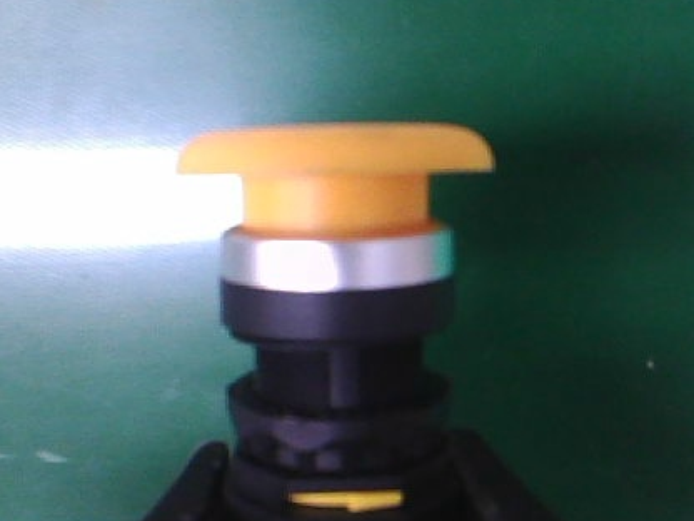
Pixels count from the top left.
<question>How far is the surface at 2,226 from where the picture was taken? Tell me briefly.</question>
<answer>That's 172mm.</answer>
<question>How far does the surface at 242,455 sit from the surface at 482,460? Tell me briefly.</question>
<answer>Looks like 30mm.</answer>
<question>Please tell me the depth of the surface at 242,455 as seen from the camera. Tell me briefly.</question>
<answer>Its depth is about 98mm.</answer>
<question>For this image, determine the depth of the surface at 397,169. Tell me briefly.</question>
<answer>Somewhere near 93mm.</answer>
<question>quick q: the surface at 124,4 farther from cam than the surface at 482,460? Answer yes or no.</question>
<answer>yes</answer>
